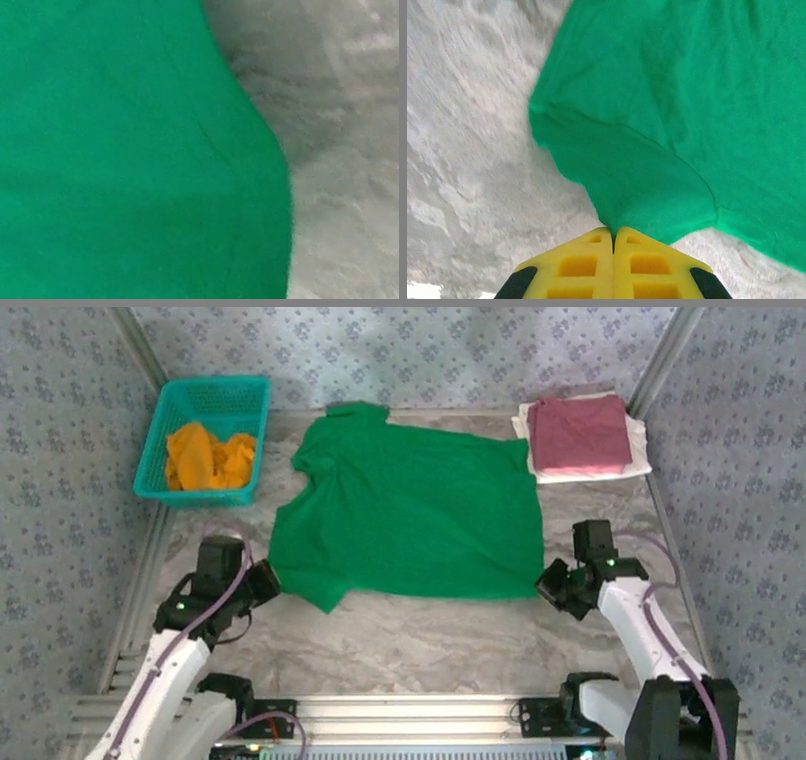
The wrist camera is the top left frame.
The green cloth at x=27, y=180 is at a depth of 7.0 in.
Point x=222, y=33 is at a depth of 5.4 in.
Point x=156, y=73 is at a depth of 5.7 in.
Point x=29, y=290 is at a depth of 7.6 in.
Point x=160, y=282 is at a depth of 6.6 in.
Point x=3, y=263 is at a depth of 7.6 in.
